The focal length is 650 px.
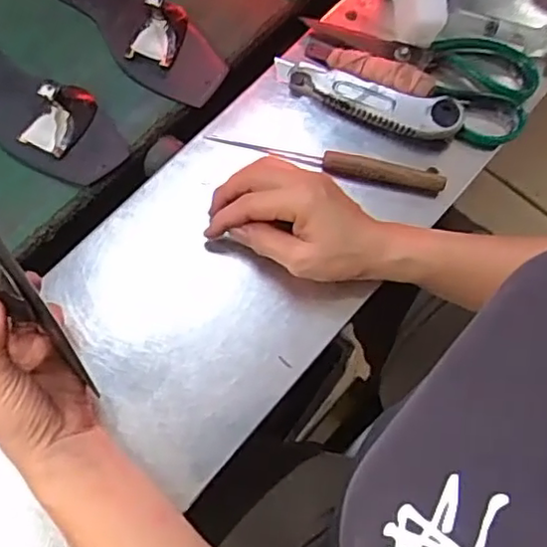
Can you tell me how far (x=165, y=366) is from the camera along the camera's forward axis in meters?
0.484

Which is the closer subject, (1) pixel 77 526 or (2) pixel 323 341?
(1) pixel 77 526

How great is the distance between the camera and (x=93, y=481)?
16.31 inches

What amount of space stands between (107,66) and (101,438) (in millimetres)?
333

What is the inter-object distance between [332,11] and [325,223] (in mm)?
251

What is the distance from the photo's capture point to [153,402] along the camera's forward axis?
473 mm

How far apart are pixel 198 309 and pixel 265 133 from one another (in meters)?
0.164

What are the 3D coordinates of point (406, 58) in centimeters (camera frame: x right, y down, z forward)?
(11.7, -19.1, 57.0)

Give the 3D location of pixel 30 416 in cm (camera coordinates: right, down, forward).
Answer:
(-15.4, 9.0, 41.1)

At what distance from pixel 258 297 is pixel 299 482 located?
0.175 m

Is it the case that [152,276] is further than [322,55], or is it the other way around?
[322,55]

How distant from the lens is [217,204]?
19.63 inches

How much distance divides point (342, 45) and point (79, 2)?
0.841ft

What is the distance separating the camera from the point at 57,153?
541 mm

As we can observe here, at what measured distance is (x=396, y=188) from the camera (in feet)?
1.783

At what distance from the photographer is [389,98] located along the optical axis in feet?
1.786

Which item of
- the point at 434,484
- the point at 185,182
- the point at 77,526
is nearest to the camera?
the point at 434,484

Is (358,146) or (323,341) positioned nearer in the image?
(323,341)

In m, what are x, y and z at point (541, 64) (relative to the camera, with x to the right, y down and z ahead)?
(0.251, -0.197, 0.611)

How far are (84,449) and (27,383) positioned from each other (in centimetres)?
5.7

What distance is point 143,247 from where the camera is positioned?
0.514 m

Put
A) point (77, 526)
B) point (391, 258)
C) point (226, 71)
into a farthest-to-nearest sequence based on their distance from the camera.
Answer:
point (226, 71) > point (391, 258) > point (77, 526)

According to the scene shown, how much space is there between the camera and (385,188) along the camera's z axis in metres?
0.542
